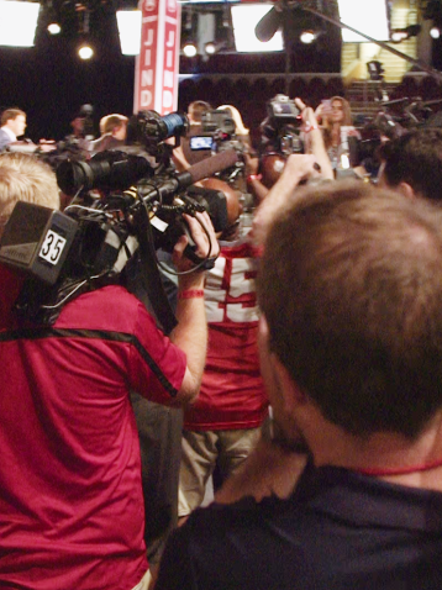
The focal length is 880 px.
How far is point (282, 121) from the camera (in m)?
3.863
